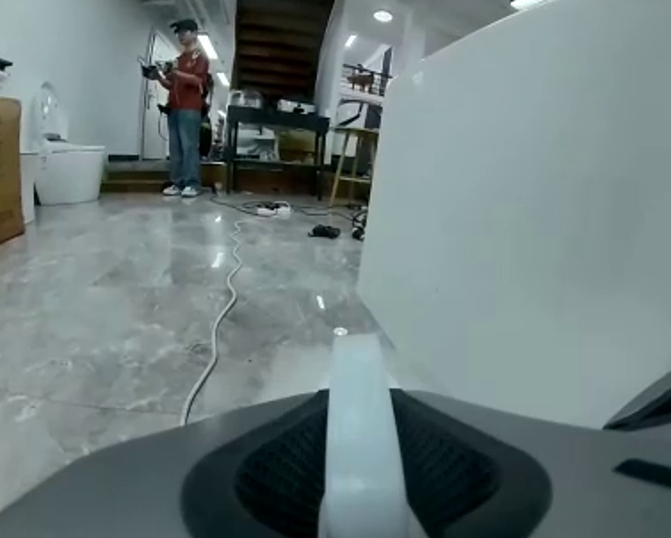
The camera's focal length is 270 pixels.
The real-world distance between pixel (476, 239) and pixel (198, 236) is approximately 112.1 centimetres.
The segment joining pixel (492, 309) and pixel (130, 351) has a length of 57.1 centimetres.
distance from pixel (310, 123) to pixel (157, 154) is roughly 337.3 centimetres
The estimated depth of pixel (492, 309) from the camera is 28.4 centimetres.
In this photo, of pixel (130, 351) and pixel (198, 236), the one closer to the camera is pixel (130, 351).
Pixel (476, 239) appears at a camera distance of 31.1 centimetres.
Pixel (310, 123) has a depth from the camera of 240.5 centimetres.
